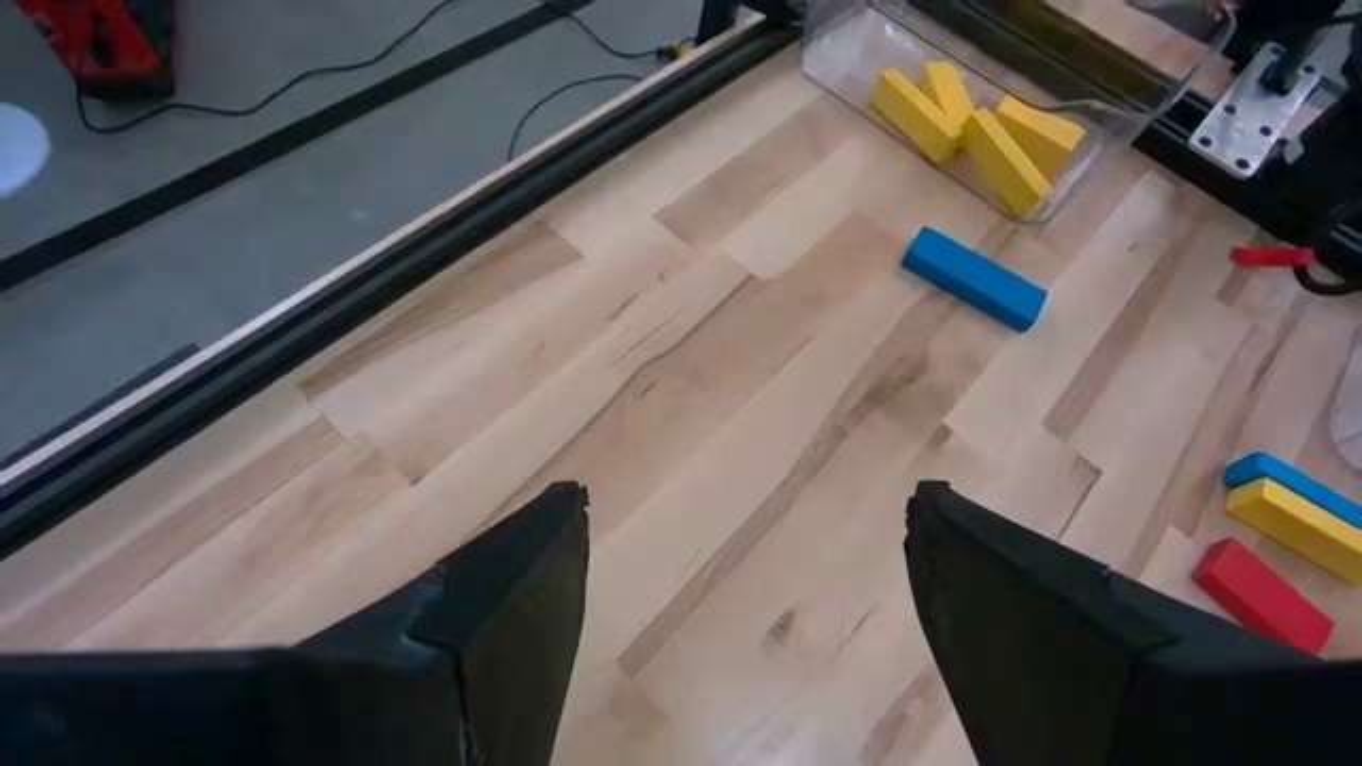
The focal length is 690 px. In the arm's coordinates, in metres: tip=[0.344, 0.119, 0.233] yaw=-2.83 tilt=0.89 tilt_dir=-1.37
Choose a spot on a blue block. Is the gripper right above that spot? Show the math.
Blue block: pixel (943, 262)
Where the gripper would land: (638, 696)
Error right in the image ≈ 0.183 m
Error up in the image ≈ 0.254 m
Image right, in the arm's axes = (cos(yaw), sin(yaw)) = (cos(-2.83), sin(-2.83)) = (-0.952, -0.307)
Image up, in the arm's axes = (-sin(yaw), cos(yaw)) = (0.307, -0.952)
Move = error right × image right + error up × image up = 0.183 × (-0.952, -0.307) + 0.254 × (0.307, -0.952) = (-0.096, -0.298) m
Goal = tip + move = (0.344, 0.119) + (-0.096, -0.298) = (0.248, -0.179) m
Distance to move = √((-0.096)² + (-0.298)²) = 0.313 m
Lined up (within 0.02 m)? 0.313 ≥ 0.02, so no
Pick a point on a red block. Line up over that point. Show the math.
Red block: pixel (1231, 575)
Where the gripper would land: (638, 696)
Error right in the image ≈ 0.311 m
Error up in the image ≈ 0.061 m
Image right, in the arm's axes = (cos(yaw), sin(yaw)) = (cos(-2.83), sin(-2.83)) = (-0.952, -0.307)
Image up, in the arm's axes = (-sin(yaw), cos(yaw)) = (0.307, -0.952)
Move = error right × image right + error up × image up = 0.311 × (-0.952, -0.307) + 0.061 × (0.307, -0.952) = (-0.277, -0.154) m
Goal = tip + move = (0.344, 0.119) + (-0.277, -0.154) = (0.067, -0.035) m
Distance to move = √((-0.277)² + (-0.154)²) = 0.317 m
Already lined up (within 0.02 m)? 0.317 ≥ 0.02, so no
